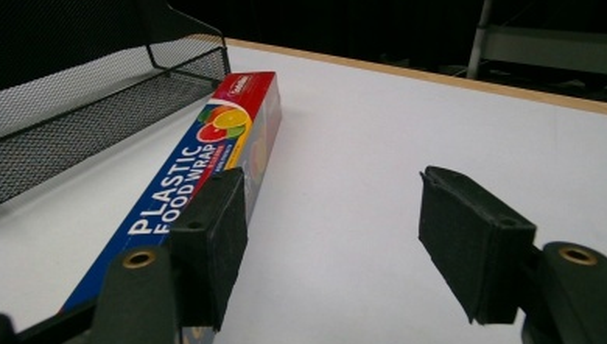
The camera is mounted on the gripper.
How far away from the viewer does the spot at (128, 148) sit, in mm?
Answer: Depth: 348 mm.
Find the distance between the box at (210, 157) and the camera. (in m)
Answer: It's about 0.233 m away.
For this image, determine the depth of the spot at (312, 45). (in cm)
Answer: The depth is 191.5 cm.
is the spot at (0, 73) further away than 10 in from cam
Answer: Yes.
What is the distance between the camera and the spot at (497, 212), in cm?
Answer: Depth: 7.4 cm.
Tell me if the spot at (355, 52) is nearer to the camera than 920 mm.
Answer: No.
